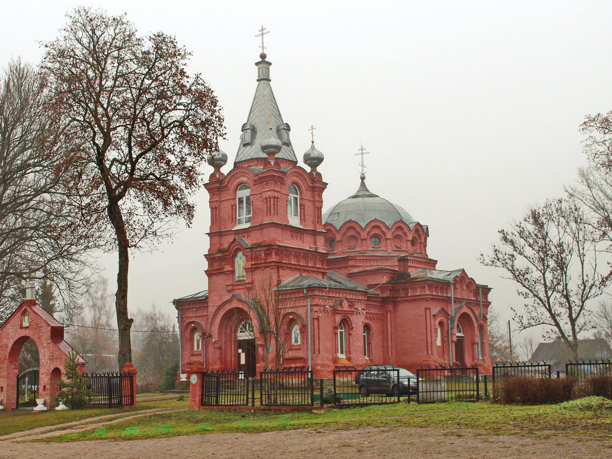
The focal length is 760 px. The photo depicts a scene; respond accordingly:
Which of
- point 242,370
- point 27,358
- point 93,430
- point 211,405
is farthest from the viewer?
point 27,358

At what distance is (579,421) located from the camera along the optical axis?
43.4ft

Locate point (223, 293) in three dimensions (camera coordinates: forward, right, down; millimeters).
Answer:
(39591, -4328, 3341)

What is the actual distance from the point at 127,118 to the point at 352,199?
2682 cm

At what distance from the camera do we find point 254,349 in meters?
38.4

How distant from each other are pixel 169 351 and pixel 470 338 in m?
33.1

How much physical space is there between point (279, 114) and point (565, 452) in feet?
111

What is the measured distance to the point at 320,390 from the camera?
20.1 m

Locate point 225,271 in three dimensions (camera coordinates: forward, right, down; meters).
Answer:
(39.37, -4.21, 2.18)

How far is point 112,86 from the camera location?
960 inches

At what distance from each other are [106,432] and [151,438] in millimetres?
2172

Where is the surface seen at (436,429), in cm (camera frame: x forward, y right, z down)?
(1366, 234, 358)

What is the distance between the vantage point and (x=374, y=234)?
46843mm

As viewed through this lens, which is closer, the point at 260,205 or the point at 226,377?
the point at 226,377

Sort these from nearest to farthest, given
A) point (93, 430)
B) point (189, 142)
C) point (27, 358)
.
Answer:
point (93, 430) → point (189, 142) → point (27, 358)

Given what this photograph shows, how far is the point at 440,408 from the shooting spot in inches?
736

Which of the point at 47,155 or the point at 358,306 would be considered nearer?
the point at 47,155

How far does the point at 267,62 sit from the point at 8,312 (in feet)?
64.4

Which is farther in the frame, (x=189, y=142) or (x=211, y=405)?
(x=189, y=142)

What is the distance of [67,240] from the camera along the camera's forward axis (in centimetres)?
2937

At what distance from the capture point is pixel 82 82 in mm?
24001

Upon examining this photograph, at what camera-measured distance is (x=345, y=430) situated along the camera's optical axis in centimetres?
1468

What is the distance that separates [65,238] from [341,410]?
13402 millimetres
